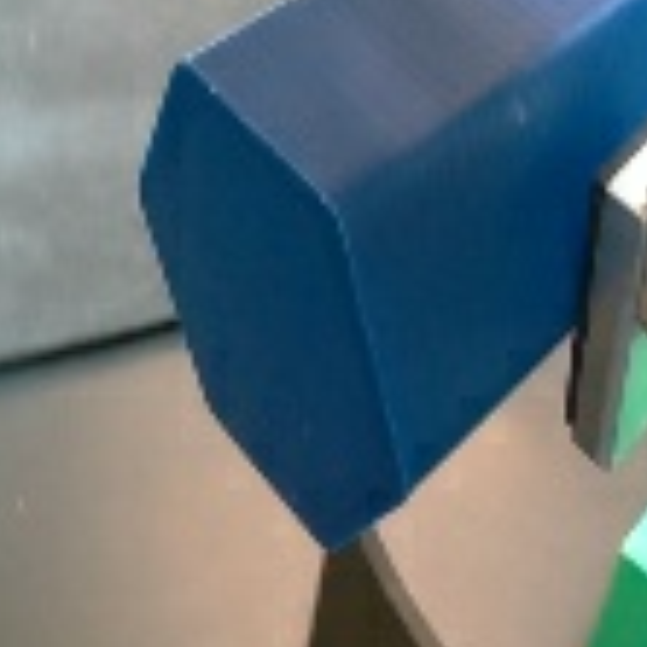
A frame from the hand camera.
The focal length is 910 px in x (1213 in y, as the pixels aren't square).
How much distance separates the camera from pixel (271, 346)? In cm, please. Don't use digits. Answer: thirteen centimetres
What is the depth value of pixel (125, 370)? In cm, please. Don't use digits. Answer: forty-one centimetres
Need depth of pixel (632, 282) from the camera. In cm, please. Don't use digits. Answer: twelve centimetres
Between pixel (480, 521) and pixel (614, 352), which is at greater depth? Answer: pixel (480, 521)
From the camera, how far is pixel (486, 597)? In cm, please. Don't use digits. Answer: thirty-six centimetres
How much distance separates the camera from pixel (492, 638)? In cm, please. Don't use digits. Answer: thirty-four centimetres
